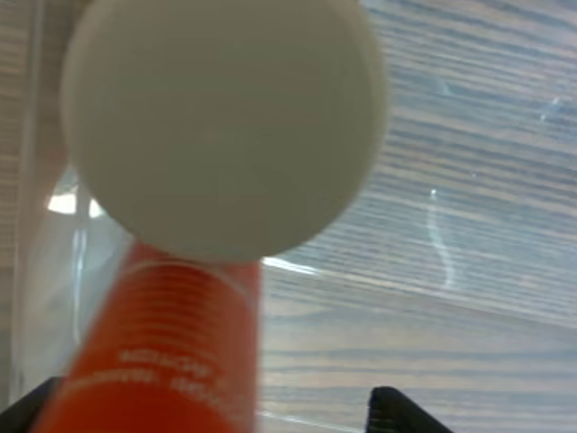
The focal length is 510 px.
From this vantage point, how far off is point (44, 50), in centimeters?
About 14.4 cm
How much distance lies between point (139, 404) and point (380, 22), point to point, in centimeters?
About 12.8 cm
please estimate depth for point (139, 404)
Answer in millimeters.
About 61 mm
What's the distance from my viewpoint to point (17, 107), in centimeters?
About 15.0 cm
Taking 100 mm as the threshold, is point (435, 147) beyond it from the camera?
Yes
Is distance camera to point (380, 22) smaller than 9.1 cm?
No
